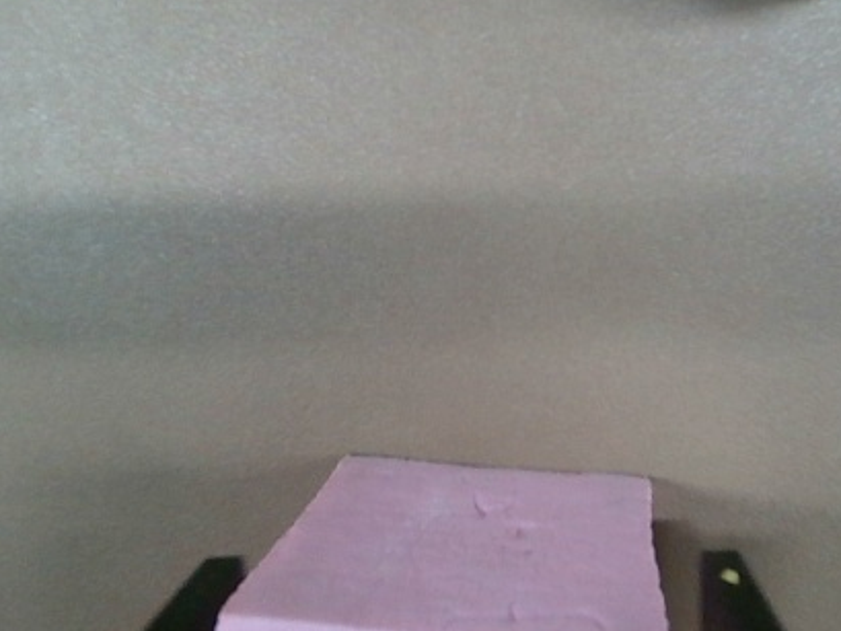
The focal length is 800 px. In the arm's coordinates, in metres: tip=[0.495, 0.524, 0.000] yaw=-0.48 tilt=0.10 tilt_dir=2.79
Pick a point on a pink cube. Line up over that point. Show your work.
Pink cube: pixel (451, 603)
Where the gripper would land: (478, 562)
Error right in the picture ≈ 0.005 m (measured in the arm's xy plane; from this camera angle, the point appears left of the landing spot)
Error up in the picture ≈ 0.022 m (measured in the arm's xy plane; from this camera angle, the point appears below the landing spot)
Picture right, in the arm's axes = (cos(yaw), sin(yaw)) = (cos(-0.48), sin(-0.48)) = (0.887, -0.462)
Picture up, in the arm's axes = (-sin(yaw), cos(yaw)) = (0.462, 0.887)
Move = error right × picture right + error up × picture up = 0.005 × (0.887, -0.462) + 0.022 × (0.462, 0.887) = (0.015, 0.017) m
Target = tip + move = (0.495, 0.524) + (0.015, 0.017) = (0.510, 0.541) m
Length of the move = √(0.015² + 0.017²) = 0.023 m
Lined up before the move (within 0.02 m)? 0.023 ≥ 0.02, so no
